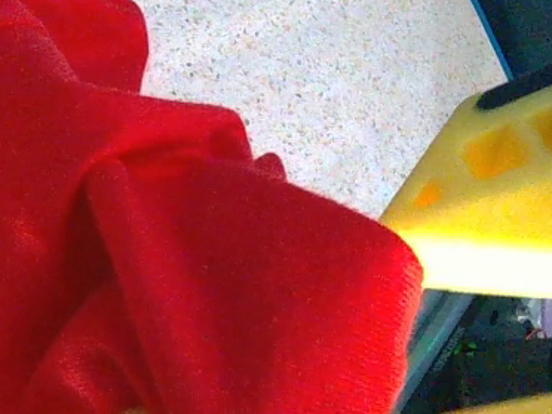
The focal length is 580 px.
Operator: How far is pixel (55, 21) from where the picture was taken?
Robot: Somewhere near 22.4 centimetres.
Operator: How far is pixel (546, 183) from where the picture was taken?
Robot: Somewhere near 10.8 centimetres.
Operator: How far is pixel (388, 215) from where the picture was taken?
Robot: Somewhere near 11.4 centimetres.
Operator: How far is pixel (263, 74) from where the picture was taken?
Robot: Somewhere near 33.3 centimetres.
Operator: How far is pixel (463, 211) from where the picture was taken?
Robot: Somewhere near 11.0 centimetres.
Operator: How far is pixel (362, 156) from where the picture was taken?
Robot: Somewhere near 37.9 centimetres.
